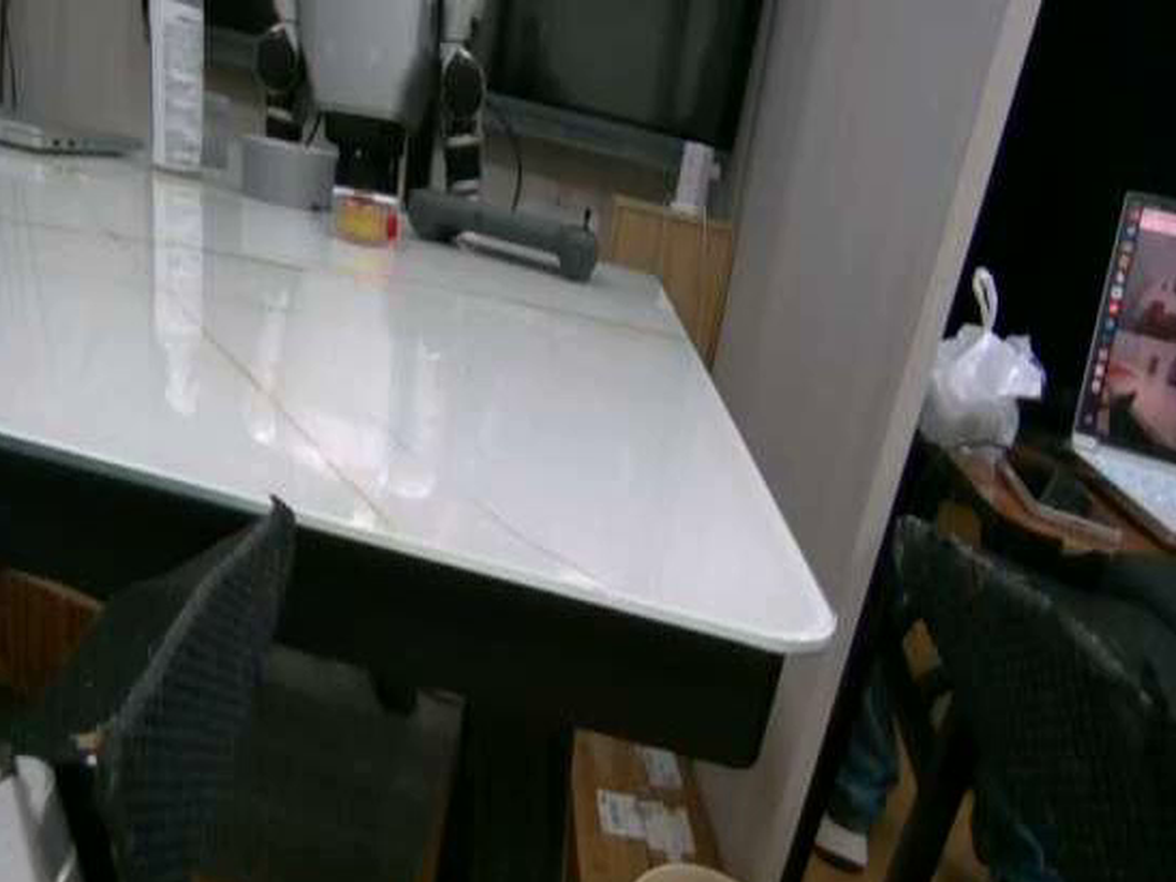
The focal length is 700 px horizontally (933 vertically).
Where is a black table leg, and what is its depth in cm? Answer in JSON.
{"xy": [518, 756], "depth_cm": 30.7}
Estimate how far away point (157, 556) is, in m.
0.236
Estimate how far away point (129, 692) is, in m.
0.074
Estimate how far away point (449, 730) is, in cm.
125.0
